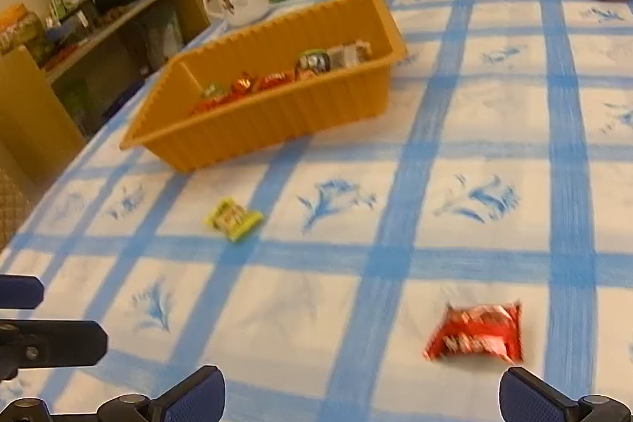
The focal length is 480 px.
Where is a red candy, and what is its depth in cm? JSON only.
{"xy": [489, 328], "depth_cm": 24.3}
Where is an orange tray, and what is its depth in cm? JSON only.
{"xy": [348, 94], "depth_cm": 39.5}
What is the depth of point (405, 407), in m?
0.242
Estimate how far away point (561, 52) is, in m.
0.429
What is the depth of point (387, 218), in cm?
33.6
